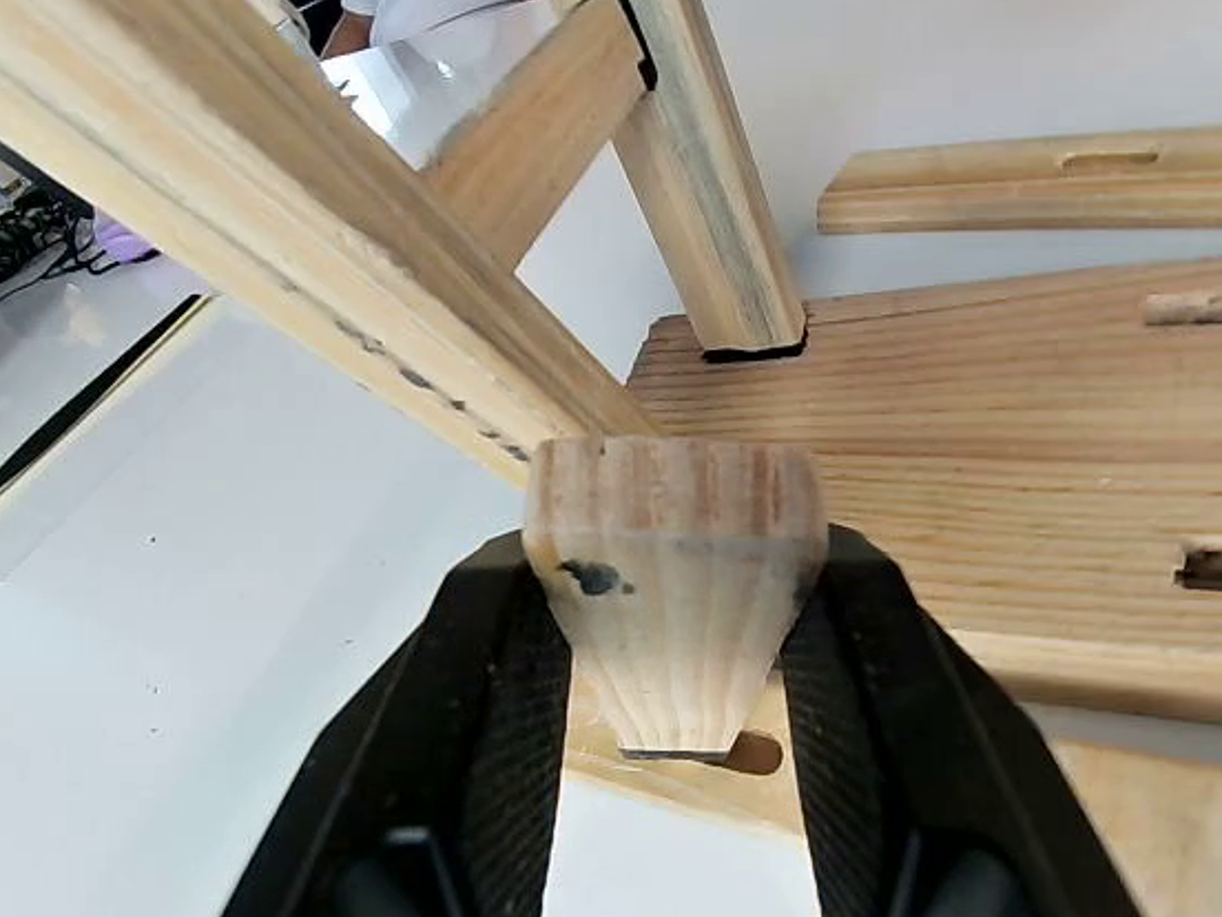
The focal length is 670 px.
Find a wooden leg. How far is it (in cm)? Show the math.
Position in the image: (685, 151)
Edges: (616, 147), (732, 96)
Span in the image = √((732 − 616)² + (147 − 96)²) = 127 px
Real span ≈ 3.5 cm
Distance from the camera = focal length × real span ÷ span in the image = 670 × 3.5 ÷ 127 = 18.5 cm
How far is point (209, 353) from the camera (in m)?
0.478
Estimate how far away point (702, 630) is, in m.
0.085
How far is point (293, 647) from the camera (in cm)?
26.3
